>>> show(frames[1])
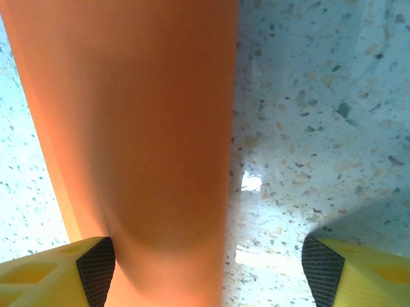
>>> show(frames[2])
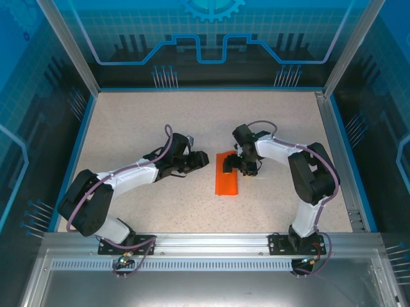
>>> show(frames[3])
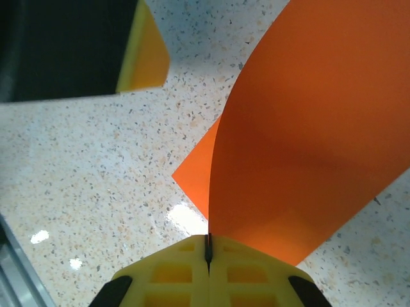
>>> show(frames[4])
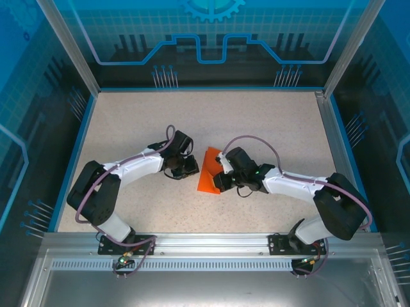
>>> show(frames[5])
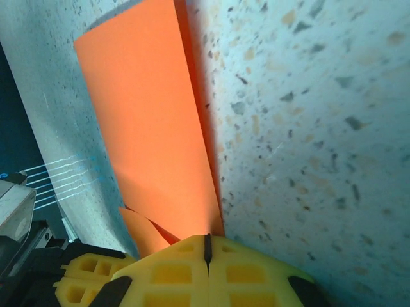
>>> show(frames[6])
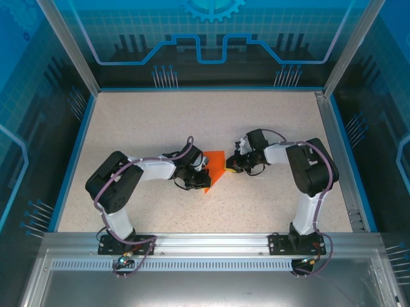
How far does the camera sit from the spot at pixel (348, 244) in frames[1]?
80mm

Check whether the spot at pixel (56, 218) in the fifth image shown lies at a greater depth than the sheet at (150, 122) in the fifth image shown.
yes

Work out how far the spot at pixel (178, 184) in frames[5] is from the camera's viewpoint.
97mm

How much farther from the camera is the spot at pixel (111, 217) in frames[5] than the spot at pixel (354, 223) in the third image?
96mm

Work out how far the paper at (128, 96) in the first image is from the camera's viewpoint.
74mm

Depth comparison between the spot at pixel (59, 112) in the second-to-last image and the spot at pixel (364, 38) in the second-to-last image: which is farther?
the spot at pixel (59, 112) in the second-to-last image

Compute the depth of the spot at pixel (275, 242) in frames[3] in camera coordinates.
139mm

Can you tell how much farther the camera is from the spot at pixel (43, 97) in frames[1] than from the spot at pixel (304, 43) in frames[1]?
29mm

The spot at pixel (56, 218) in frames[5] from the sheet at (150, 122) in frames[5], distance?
751mm

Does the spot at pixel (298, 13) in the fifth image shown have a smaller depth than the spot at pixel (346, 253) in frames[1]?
yes

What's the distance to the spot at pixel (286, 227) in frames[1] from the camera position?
90mm

